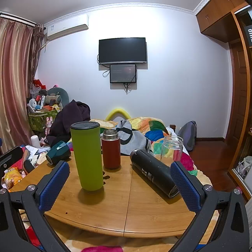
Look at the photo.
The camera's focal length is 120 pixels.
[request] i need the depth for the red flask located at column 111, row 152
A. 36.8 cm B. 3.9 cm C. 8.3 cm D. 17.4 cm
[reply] A
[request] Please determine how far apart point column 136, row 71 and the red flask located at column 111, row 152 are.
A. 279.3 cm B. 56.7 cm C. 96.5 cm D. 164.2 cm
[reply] D
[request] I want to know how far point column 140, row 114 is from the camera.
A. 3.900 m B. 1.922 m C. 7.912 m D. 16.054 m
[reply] B
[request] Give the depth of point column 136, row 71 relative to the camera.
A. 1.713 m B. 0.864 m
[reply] A
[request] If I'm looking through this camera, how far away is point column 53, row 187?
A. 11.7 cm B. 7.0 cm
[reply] B
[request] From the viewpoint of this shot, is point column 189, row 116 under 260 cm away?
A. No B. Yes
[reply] B
